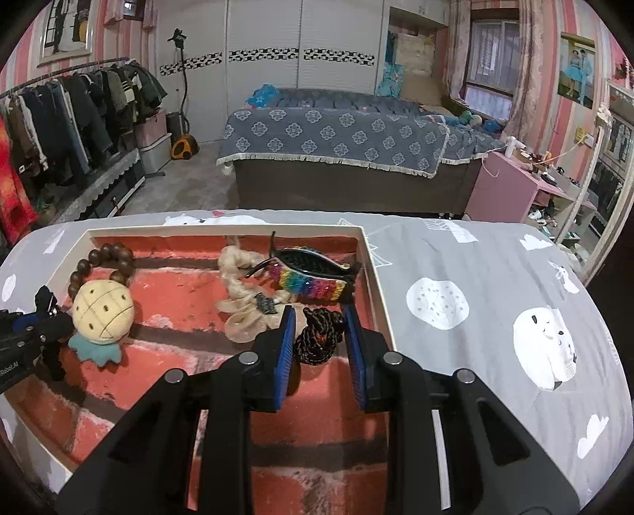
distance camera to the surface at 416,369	0.06 meters
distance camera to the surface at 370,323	0.18 meters
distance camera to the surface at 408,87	2.66 meters
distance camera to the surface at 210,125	2.81 meters
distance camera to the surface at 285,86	2.63 meters
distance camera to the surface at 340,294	0.18 meters
